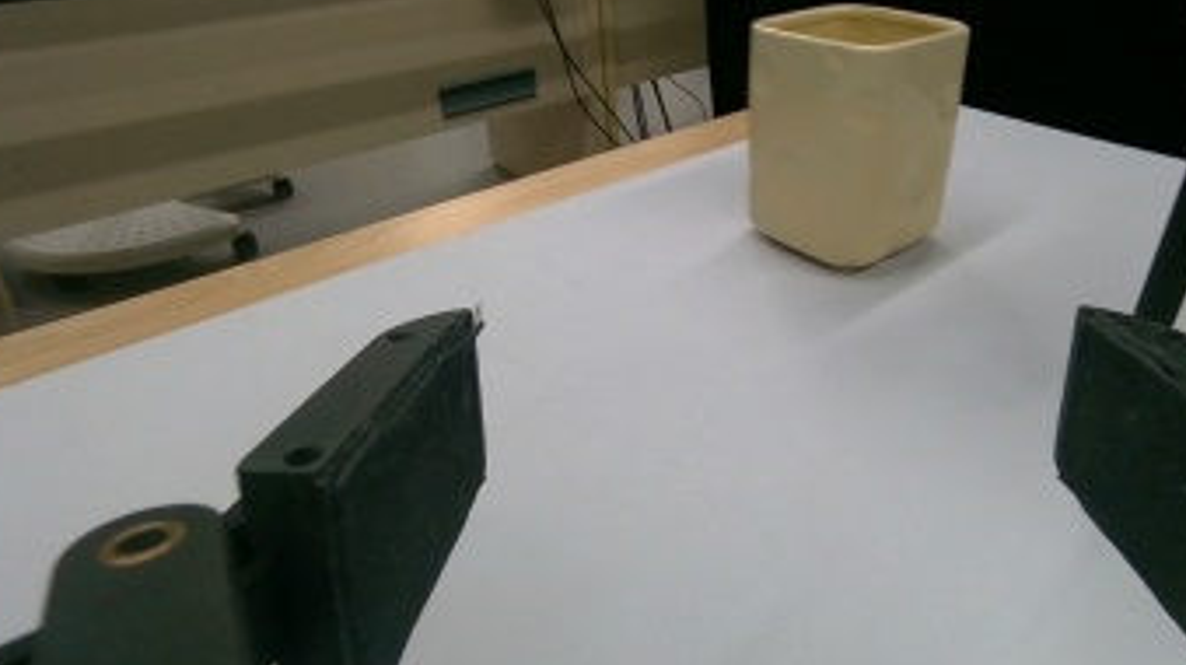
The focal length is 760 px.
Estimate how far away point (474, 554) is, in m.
0.233
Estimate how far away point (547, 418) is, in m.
0.287
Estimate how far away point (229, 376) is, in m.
0.316
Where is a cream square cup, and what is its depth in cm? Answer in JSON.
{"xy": [855, 134], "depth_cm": 33.2}
